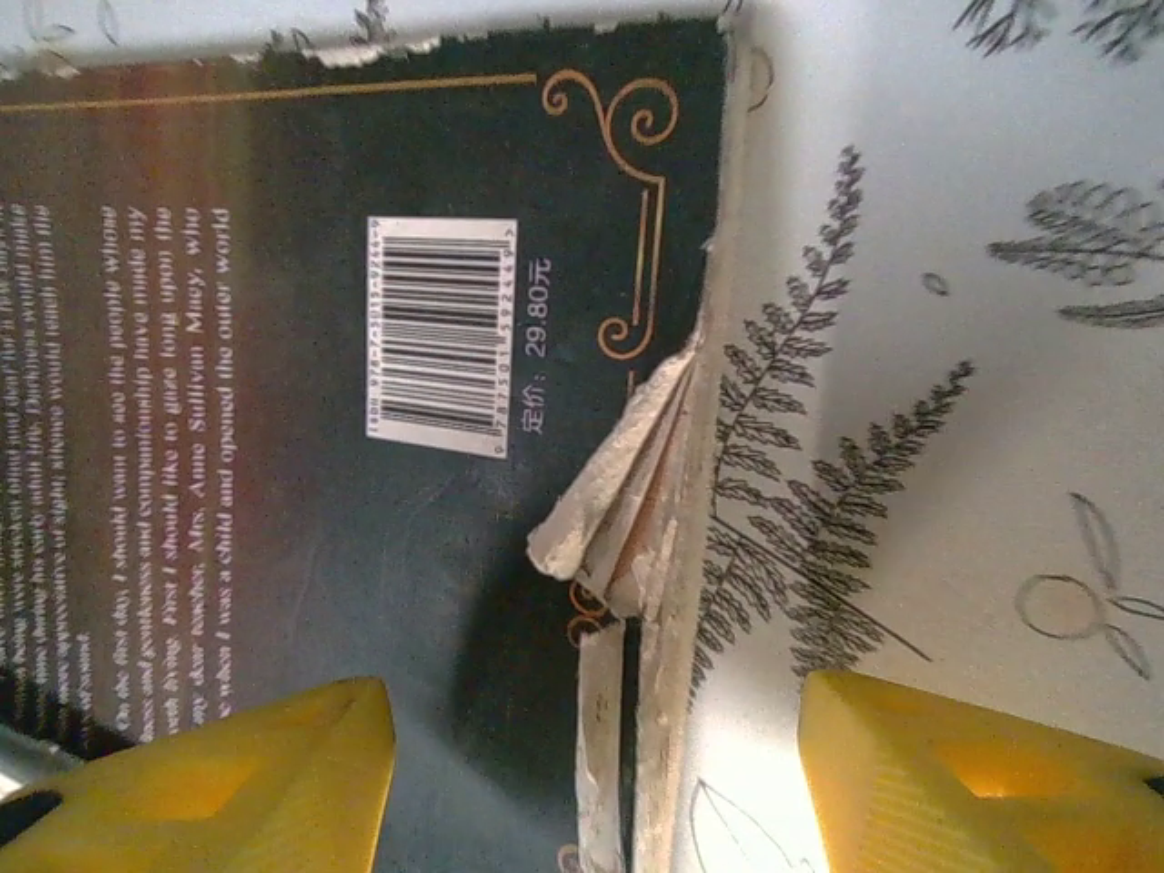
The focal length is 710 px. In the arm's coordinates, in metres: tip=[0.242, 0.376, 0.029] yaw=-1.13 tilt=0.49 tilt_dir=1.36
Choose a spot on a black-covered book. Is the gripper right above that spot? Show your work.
Black-covered book: at (333, 313)
Where the gripper would land: (622, 673)
Error right in the image ≈ -0.048 m
Error up in the image ≈ 0.053 m
Image right, in the arm's axes = (cos(yaw), sin(yaw)) = (cos(-1.13), sin(-1.13)) = (0.427, -0.904)
Image up, in the arm's axes = (-sin(yaw), cos(yaw)) = (0.904, 0.427)
Move = error right × image right + error up × image up = -0.048 × (0.427, -0.904) + 0.053 × (0.904, 0.427) = (0.027, 0.066) m
New position = tip + move = (0.242, 0.376) + (0.027, 0.066) = (0.269, 0.442) m
Length of the move = √(0.027² + 0.066²) = 0.071 m
Lined up (within 0.02 m)? 0.071 ≥ 0.02, so no
